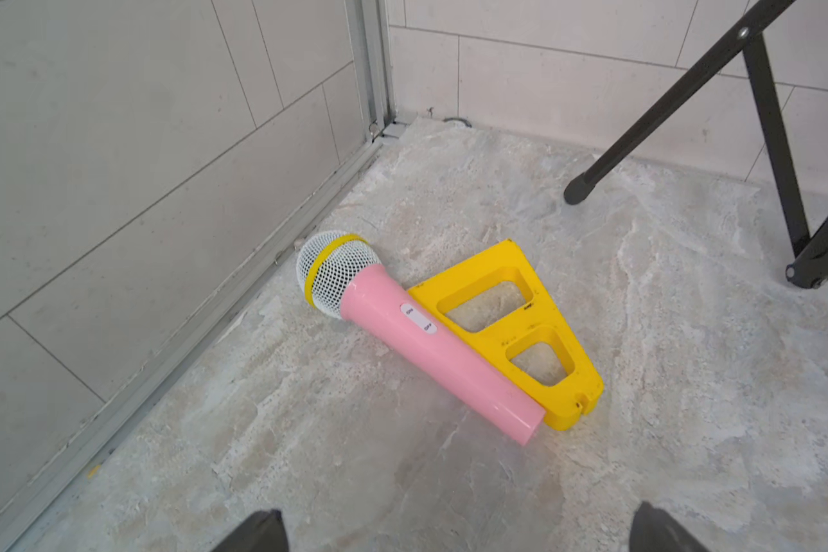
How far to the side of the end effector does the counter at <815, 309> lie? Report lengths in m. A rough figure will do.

I can't spot any counter.

Please say if the yellow triangular toy at <503, 317> is on the left or right of the tool.

Pretty sure it's right.

